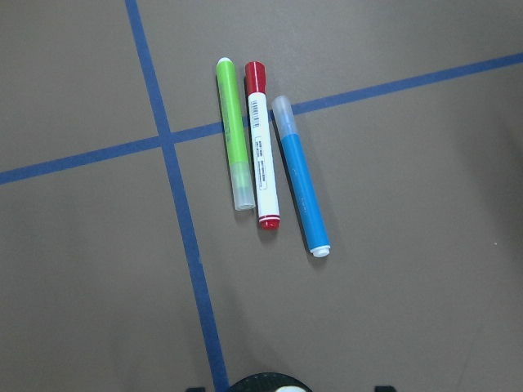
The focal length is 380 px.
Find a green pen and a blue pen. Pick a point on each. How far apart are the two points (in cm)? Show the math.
Green pen: at (225, 73), depth ~ 31.6 cm
Blue pen: at (319, 244), depth ~ 27.3 cm
Gap in the image plane ~ 15.5 cm
Depth gap = 31.6 - 27.3 = 4.3 cm
Total distance = sqrt(gap in the image plane**2 + depth gap**2) = sqrt(15.5**2 + 4.3**2) = 16.1 cm
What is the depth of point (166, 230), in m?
0.28
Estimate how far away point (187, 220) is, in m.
0.29
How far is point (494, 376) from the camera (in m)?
0.26
